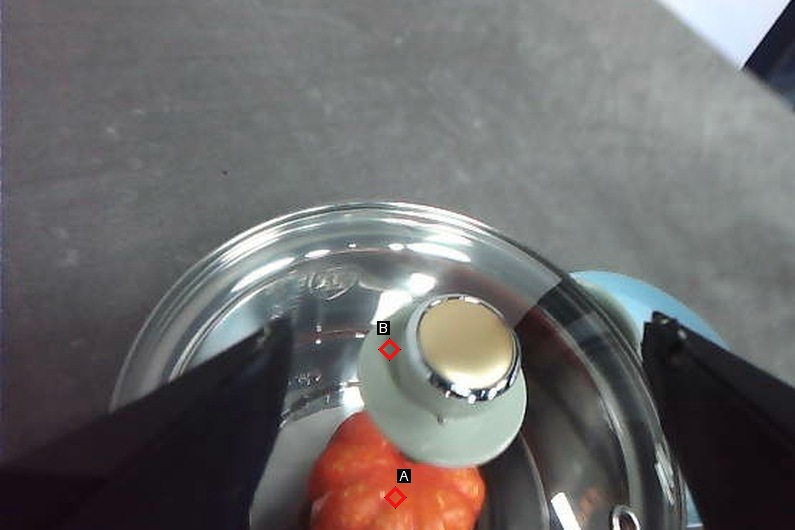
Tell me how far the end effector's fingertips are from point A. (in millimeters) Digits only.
182
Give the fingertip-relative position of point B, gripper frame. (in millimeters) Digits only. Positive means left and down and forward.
[31, 68, 99]
